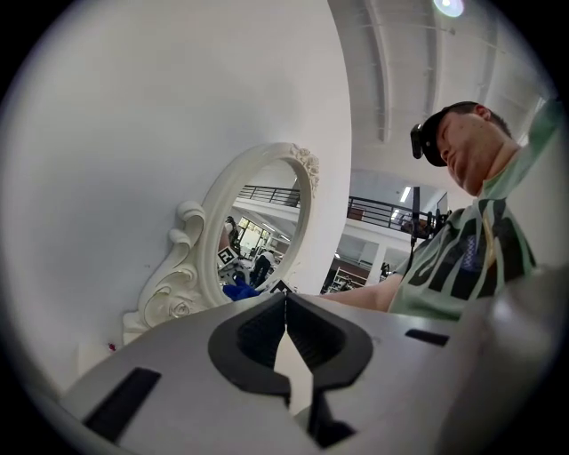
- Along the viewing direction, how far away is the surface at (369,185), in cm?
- 469 cm or so.
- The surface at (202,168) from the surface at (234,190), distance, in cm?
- 9 cm or so.
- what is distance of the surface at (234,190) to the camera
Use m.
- Around 0.29 m.
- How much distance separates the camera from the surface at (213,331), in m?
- Its depth is about 0.05 m.
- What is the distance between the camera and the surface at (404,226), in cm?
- The camera is 329 cm from the surface at (404,226).
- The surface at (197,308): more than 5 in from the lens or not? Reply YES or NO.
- YES.
